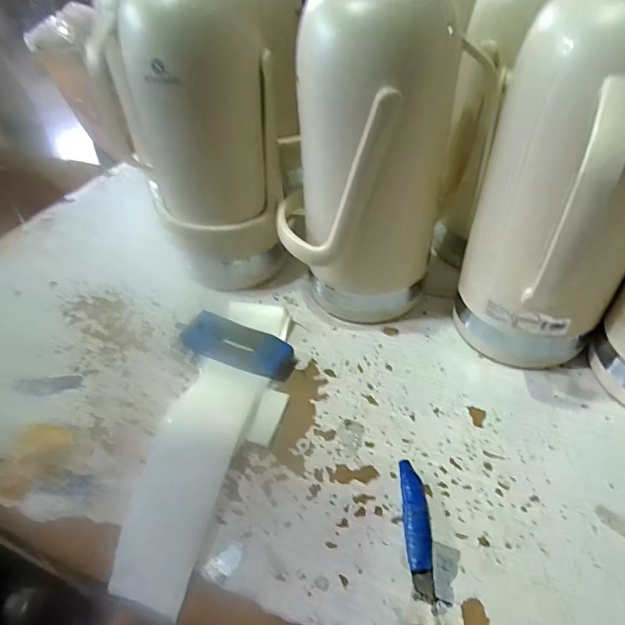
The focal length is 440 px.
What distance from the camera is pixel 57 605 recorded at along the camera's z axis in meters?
0.67

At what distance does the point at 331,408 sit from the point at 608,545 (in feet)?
0.90

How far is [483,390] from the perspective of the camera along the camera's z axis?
0.49m

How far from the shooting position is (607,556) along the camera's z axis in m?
0.36

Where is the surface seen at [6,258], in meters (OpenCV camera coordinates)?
(-0.459, -0.080, 0.667)

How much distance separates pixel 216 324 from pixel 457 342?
30.0cm

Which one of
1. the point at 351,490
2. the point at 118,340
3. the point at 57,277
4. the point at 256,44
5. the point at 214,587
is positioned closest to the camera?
the point at 214,587

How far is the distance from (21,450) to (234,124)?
0.41m

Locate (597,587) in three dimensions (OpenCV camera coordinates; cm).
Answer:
(23.0, 22.3, 34.6)

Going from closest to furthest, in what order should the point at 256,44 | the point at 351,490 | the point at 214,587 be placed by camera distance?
the point at 214,587, the point at 351,490, the point at 256,44

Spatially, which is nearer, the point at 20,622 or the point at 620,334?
the point at 620,334

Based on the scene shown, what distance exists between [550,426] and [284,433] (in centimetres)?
27.8

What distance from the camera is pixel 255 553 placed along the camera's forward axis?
0.38 metres

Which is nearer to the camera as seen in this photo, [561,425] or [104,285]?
[561,425]

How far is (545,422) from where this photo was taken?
0.46 meters

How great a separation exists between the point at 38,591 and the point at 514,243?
2.620 feet

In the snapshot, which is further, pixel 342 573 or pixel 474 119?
pixel 474 119

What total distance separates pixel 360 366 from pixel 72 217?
0.58 m

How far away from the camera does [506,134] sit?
0.40 m

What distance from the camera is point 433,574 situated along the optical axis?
1.171 ft

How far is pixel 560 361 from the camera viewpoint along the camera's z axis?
504 mm

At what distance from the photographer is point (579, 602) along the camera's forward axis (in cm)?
34.0

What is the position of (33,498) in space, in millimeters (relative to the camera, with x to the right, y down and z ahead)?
(-273, 183, 426)
